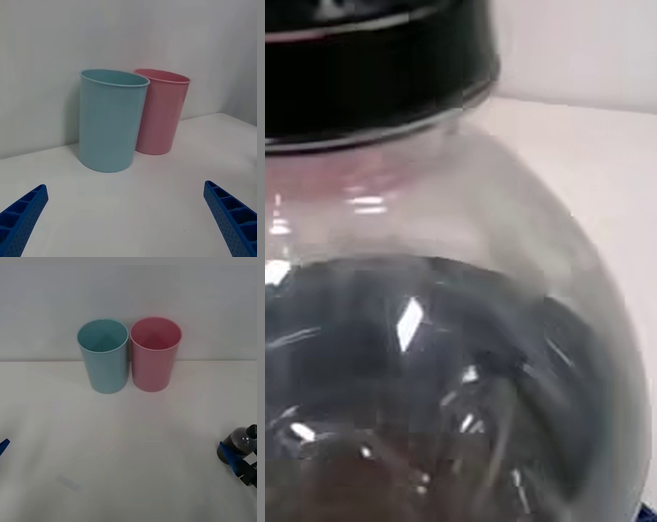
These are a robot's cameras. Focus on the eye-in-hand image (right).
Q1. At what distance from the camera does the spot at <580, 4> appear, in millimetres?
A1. approx. 444 millimetres

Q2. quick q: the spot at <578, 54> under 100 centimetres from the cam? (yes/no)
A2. yes

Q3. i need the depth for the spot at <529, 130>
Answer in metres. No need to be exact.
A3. approx. 0.44 metres

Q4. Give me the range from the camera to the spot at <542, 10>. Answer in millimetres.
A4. approx. 454 millimetres

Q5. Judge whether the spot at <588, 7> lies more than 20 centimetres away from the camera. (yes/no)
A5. yes

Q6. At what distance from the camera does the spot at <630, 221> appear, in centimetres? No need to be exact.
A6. approx. 34 centimetres

